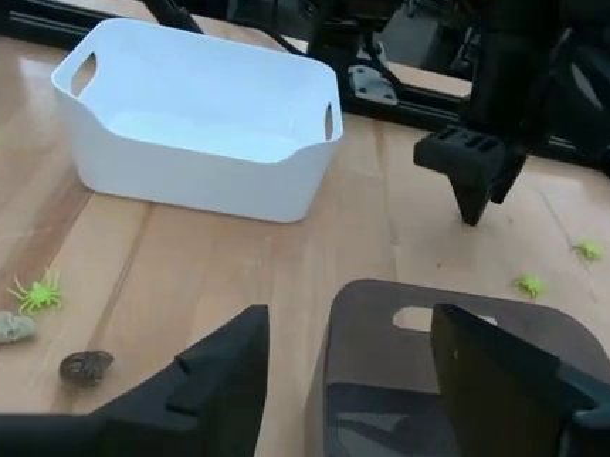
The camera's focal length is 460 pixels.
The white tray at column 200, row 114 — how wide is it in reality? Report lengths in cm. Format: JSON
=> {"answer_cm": 18.2}
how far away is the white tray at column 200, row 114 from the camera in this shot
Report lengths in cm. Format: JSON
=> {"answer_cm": 42.4}
